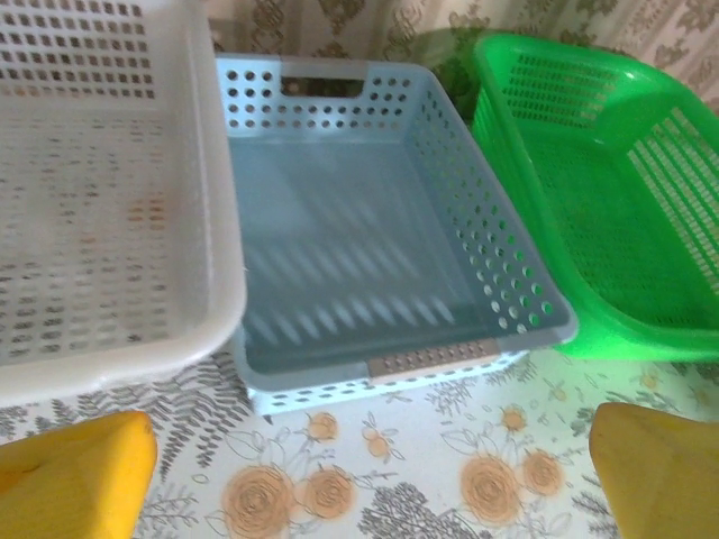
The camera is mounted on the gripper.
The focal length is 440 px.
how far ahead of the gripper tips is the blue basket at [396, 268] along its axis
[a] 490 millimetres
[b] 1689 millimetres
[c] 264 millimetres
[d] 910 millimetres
c
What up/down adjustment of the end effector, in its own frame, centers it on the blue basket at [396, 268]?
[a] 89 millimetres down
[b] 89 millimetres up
a
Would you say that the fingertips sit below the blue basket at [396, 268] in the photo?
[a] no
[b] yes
b
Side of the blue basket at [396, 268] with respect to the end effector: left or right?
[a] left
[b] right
b
